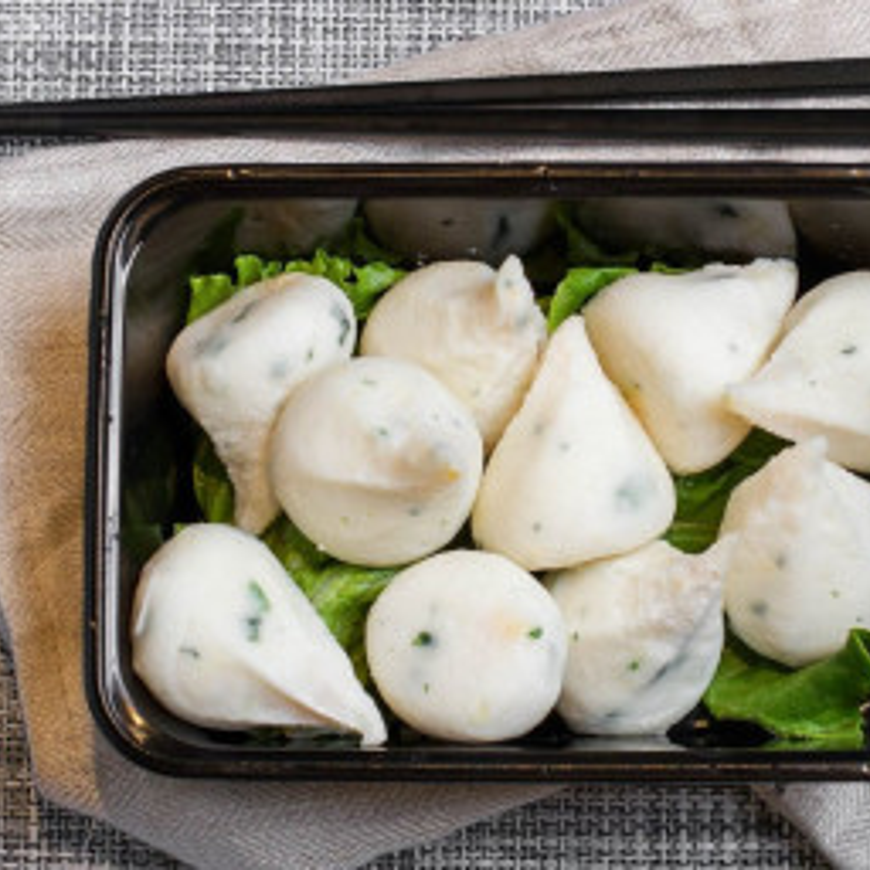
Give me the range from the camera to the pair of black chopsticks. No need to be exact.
61 centimetres
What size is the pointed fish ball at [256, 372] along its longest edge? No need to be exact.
4 centimetres
